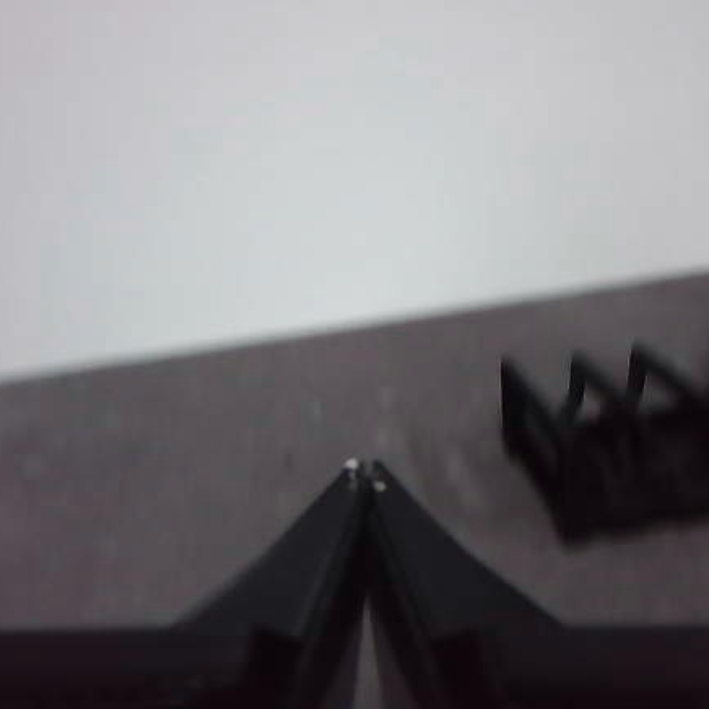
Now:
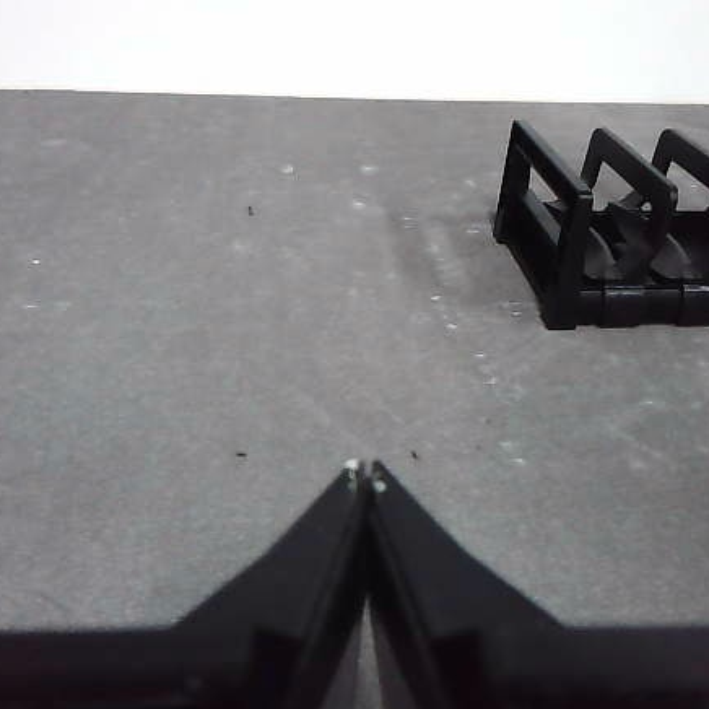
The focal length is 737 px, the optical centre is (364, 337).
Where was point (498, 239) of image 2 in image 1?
[509, 459]
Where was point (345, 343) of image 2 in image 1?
hidden
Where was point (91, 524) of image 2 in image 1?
out of view
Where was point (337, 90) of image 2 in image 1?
[350, 319]
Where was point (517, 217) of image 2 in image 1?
[521, 437]
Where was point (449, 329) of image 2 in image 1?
hidden
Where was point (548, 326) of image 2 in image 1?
[563, 545]
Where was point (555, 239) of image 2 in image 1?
[553, 466]
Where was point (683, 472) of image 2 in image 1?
hidden
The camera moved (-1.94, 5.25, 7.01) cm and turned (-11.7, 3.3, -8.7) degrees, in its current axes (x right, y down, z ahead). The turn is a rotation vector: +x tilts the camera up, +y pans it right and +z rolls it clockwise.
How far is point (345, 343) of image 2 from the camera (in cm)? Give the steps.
In image 1: hidden, so can't triangulate
Estimated depth ≈ 37.1 cm
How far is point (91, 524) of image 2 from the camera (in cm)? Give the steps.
In image 1: out of view, so can't triangulate
Estimated depth ≈ 26.6 cm
